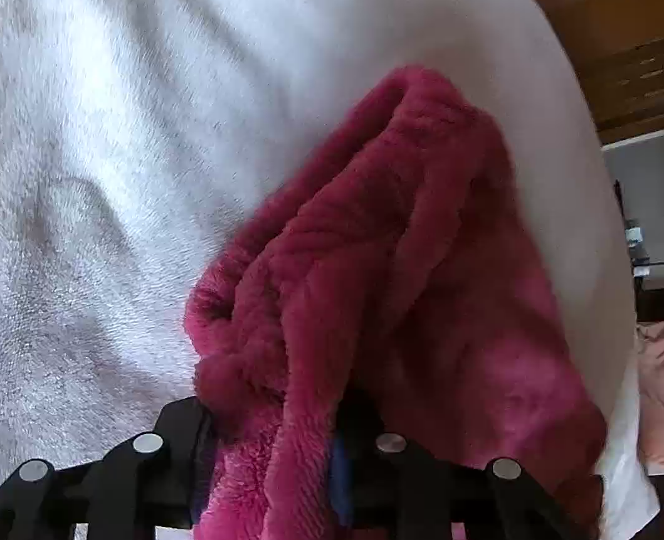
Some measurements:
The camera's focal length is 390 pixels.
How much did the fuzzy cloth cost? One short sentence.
I can't tell its price from the photo.

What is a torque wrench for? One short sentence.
It tightens bolts or nuts to a set torque.

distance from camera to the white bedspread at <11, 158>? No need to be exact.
Approx. 10 cm

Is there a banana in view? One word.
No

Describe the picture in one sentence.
A black gripper is at a crumpled, fuzzy dark pink cloth lying on a soft white surface, with part of a room visible at the right edge.

